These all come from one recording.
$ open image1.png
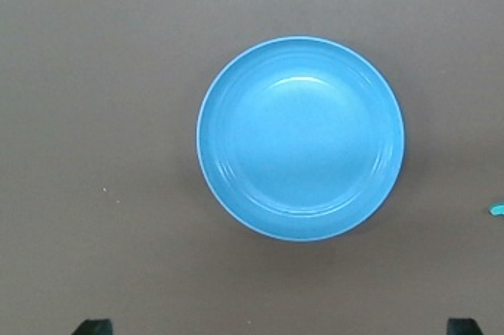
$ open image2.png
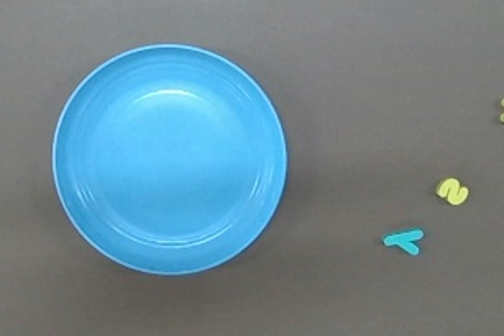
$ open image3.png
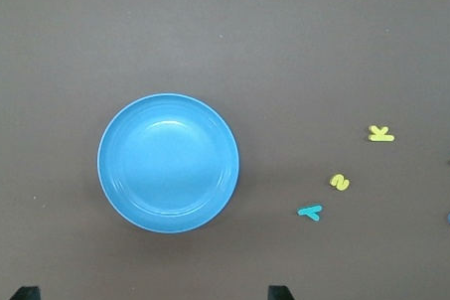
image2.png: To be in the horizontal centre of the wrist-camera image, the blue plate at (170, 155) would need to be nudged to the right.
